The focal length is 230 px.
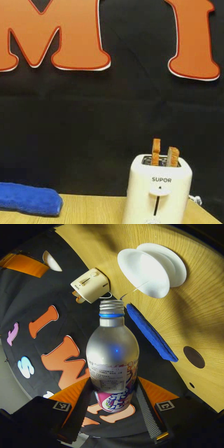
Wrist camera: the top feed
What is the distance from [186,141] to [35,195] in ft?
1.469

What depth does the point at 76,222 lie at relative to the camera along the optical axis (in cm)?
45.2

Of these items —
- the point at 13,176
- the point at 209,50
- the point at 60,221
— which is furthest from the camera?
the point at 13,176

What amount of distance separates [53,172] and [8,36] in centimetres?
48.0

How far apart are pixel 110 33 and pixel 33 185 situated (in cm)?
54.7

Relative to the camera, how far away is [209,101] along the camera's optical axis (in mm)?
567

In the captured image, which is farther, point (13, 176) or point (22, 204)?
point (13, 176)

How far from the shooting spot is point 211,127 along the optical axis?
575 mm

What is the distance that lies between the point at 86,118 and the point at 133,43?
26.2 cm

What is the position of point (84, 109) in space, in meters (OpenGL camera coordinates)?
(-0.073, 0.007, -0.592)

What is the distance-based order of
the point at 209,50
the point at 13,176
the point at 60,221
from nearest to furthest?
the point at 60,221 < the point at 209,50 < the point at 13,176

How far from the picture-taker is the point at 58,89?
0.589 metres

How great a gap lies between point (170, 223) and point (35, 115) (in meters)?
0.458

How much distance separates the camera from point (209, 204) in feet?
1.936

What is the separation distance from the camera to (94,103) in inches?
23.23

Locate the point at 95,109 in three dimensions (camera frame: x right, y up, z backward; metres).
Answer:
(-0.043, 0.007, -0.591)

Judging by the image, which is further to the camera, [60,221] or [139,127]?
[139,127]

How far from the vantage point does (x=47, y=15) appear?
1.890 feet

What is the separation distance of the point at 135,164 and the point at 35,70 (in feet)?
1.274

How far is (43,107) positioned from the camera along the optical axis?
592 millimetres

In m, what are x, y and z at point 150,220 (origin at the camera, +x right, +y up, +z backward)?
(0.083, -0.216, -0.364)

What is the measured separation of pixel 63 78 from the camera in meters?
0.586

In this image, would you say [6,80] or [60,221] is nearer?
[60,221]
